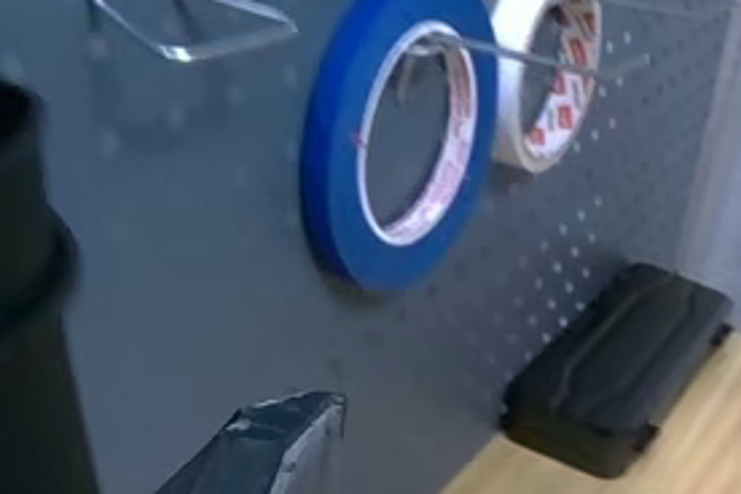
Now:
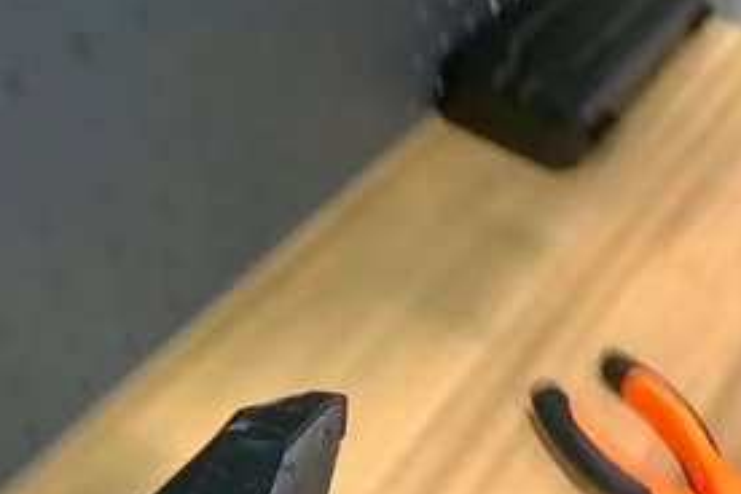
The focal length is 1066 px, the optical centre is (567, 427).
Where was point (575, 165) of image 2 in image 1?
[624, 472]
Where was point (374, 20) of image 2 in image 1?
[455, 369]
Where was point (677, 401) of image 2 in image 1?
out of view
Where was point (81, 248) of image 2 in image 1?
out of view
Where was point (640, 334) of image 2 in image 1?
out of view
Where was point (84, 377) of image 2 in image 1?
out of view
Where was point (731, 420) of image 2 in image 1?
out of view
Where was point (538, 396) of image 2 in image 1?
out of view
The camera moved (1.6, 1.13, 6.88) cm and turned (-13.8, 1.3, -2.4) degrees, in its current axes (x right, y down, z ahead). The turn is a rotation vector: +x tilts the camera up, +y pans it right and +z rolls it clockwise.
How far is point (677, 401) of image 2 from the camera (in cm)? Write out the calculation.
Same point in image 1: out of view, so can't triangulate
Depth by eye ≈ 42.0 cm
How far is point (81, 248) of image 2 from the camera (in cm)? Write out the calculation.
Same point in image 1: out of view, so can't triangulate
Depth by eye ≈ 33.6 cm
